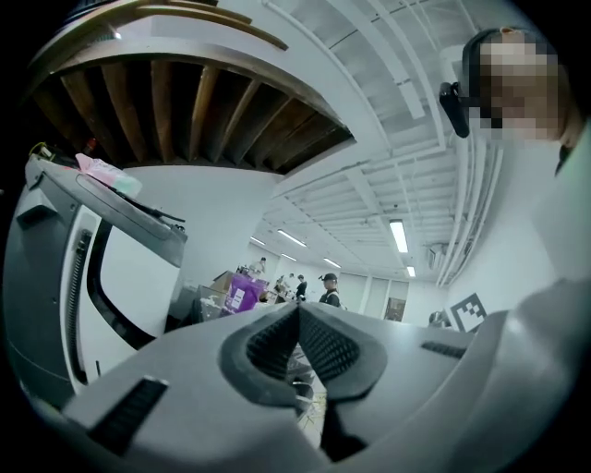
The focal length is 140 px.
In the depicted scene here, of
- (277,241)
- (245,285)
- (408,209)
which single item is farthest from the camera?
(277,241)

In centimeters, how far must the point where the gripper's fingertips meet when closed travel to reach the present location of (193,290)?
132.8

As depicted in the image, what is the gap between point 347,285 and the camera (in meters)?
5.380

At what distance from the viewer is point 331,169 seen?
1542mm

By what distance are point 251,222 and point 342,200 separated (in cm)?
156.0

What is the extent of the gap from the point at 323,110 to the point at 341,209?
1.961 m

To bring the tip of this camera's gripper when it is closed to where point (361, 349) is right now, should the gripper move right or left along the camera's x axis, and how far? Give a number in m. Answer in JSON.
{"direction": "right", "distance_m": 0.021}

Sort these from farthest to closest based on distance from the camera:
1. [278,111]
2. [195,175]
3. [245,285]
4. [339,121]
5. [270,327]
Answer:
[195,175]
[339,121]
[278,111]
[245,285]
[270,327]

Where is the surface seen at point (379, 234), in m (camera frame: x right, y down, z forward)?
(1.870, -0.010, 2.869)

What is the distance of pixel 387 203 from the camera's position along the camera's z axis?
77.55 inches

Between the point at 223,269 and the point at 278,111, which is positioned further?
the point at 223,269

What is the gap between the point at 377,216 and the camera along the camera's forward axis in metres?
2.026

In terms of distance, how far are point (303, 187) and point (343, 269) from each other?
433.7 cm

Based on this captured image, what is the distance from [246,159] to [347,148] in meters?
1.271

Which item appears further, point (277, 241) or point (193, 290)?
point (277, 241)

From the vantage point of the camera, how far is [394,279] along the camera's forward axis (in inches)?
173.74

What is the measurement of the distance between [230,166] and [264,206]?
734 millimetres

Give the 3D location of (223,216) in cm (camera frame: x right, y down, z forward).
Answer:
(-91.3, -22.8, 164.3)

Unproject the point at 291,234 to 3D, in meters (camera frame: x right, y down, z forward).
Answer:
(-0.153, -0.014, 4.505)

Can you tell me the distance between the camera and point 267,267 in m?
5.085

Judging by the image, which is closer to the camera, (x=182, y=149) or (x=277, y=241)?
(x=182, y=149)

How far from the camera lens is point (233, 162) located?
61.02 inches

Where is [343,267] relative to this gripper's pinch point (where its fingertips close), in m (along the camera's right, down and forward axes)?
(1.848, 1.246, 5.155)

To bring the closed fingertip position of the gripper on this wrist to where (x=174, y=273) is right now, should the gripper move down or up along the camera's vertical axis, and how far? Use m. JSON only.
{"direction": "down", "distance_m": 0.085}

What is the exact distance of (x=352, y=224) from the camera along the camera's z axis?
116.71 inches

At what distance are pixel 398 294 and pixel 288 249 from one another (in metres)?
4.389

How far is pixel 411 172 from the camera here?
1.304 meters
